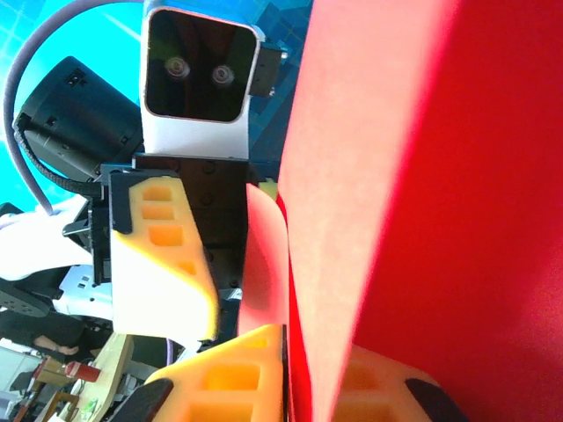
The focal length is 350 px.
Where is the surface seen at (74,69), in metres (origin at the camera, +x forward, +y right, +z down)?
(0.197, -0.121, -0.084)

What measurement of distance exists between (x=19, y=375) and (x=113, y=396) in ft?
5.958

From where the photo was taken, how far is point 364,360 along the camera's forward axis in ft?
0.226

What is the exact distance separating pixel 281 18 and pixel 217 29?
0.605 meters

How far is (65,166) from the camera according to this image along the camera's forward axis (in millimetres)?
213

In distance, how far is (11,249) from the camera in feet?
1.093

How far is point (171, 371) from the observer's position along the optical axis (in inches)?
2.57

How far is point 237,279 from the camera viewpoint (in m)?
0.179

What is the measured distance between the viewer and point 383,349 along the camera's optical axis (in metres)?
0.072

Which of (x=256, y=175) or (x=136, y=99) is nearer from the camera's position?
(x=256, y=175)

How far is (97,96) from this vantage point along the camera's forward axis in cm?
20.1

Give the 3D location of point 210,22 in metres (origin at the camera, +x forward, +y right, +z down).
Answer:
(0.130, -0.027, -0.073)

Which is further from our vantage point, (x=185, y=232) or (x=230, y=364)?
(x=185, y=232)

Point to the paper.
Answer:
[413, 176]

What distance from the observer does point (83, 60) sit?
0.549 metres

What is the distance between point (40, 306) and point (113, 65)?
0.390 m

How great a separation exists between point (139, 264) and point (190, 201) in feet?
0.213

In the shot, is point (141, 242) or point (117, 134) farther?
point (117, 134)
